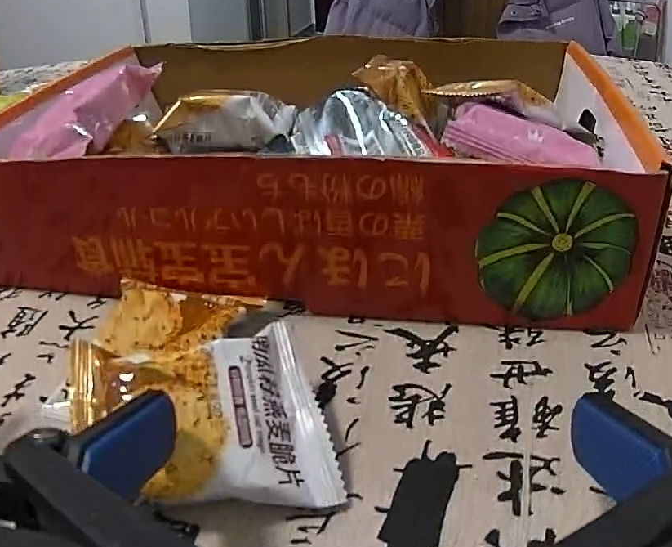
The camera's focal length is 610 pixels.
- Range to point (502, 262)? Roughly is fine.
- ~0.21 metres
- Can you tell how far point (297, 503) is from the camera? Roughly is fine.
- ~0.16 metres
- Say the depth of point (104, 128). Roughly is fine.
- ~0.26 metres
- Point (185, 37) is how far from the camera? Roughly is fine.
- ~2.70 metres
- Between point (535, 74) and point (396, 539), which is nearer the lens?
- point (396, 539)
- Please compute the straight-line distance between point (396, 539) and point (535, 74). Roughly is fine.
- ~0.33 metres
